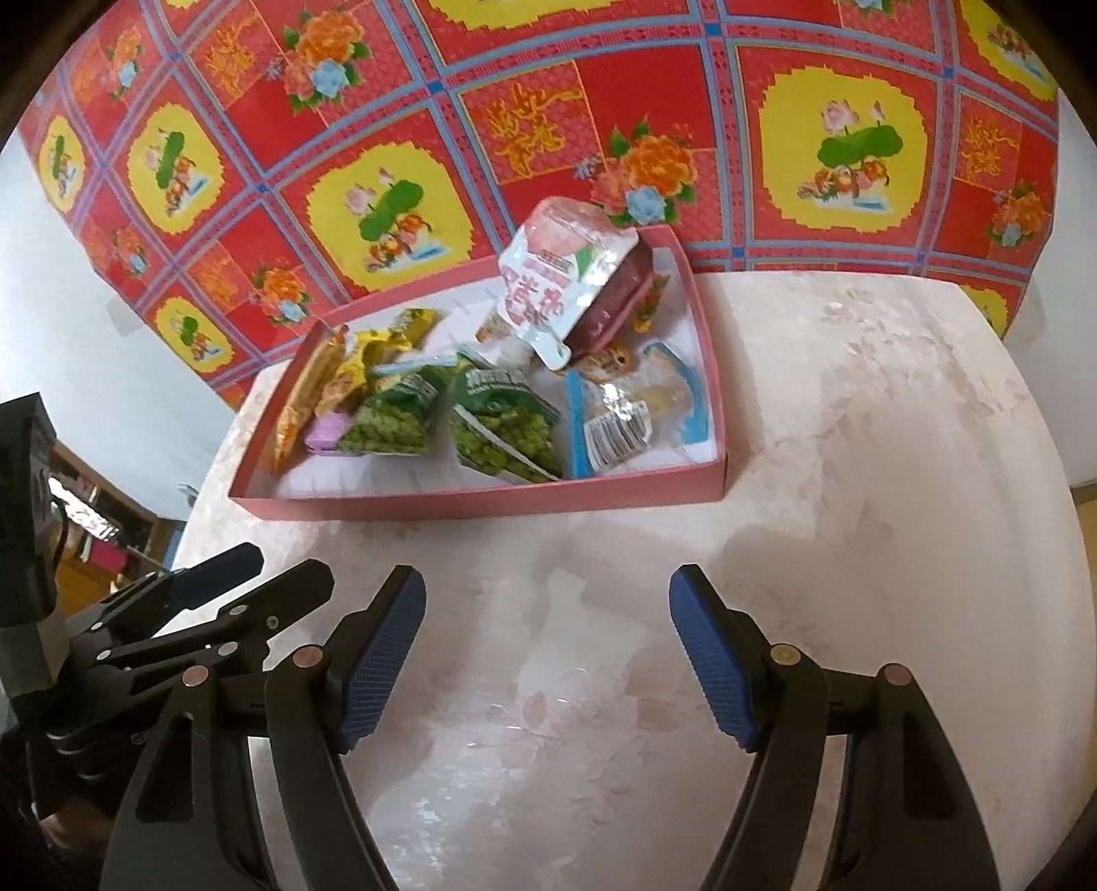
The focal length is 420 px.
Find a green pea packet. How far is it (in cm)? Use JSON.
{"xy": [500, 422], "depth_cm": 16.5}
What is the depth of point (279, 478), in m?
0.25
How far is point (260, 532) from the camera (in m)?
0.23
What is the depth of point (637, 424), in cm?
16.2
